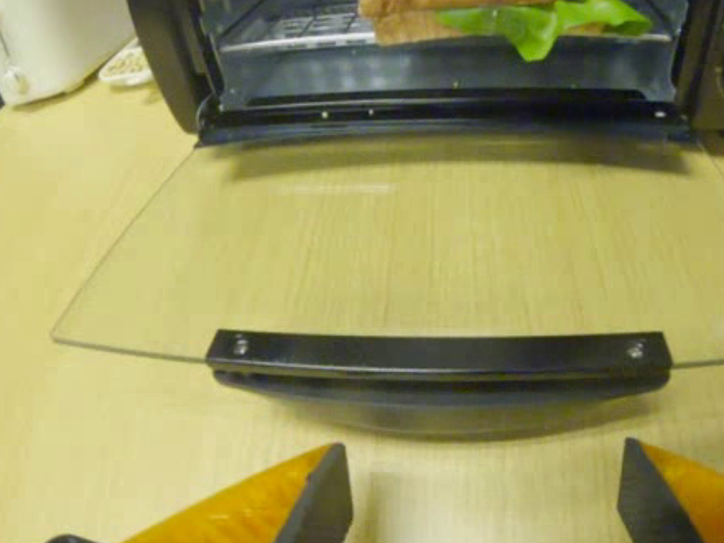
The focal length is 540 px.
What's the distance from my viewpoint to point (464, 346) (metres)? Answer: 0.146 metres
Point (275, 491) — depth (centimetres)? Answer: 12.4 centimetres
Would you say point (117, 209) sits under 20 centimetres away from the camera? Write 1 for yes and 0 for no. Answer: 0
